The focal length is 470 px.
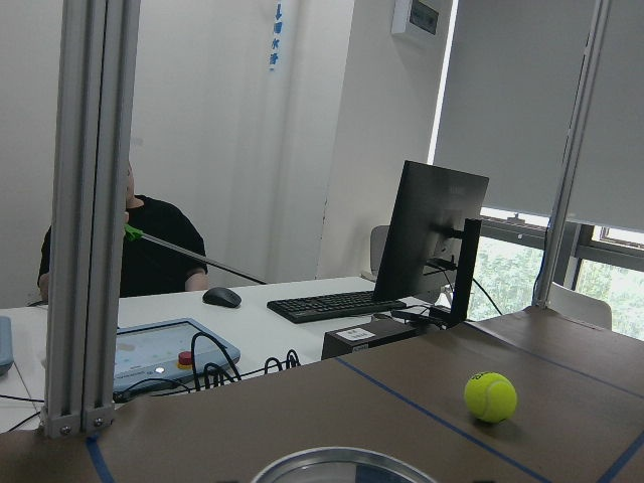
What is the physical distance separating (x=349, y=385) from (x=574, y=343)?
61.7cm

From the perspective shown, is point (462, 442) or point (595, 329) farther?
point (595, 329)

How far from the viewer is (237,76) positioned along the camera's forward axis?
2.452 meters

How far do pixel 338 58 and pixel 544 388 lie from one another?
1850 mm

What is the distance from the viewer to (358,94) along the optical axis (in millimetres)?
2330

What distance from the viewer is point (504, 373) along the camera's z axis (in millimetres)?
818

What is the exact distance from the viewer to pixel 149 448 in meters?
0.492

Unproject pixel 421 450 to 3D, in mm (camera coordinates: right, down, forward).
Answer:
(118, 247, 558)

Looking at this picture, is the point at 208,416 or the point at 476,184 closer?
the point at 208,416

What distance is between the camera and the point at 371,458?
0.527 metres

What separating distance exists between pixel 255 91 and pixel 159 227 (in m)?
1.150

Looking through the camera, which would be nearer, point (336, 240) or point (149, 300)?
point (149, 300)

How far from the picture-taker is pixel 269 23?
251.9 cm

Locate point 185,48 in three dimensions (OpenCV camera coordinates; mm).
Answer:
(-652, -931, 2233)

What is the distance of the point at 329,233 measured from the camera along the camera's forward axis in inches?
93.01

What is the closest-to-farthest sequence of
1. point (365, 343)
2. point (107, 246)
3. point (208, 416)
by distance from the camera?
point (107, 246) → point (208, 416) → point (365, 343)

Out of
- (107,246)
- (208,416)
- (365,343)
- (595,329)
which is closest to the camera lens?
(107,246)

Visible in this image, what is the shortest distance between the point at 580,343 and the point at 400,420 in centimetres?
63.1

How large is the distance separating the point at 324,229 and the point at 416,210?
130.2 centimetres

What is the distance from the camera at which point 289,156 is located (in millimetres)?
2432

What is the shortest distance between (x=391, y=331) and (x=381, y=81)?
174.9 centimetres

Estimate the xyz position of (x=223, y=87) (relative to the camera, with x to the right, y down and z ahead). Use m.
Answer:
(-0.506, -0.806, 2.407)

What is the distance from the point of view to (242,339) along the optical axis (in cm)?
106.6
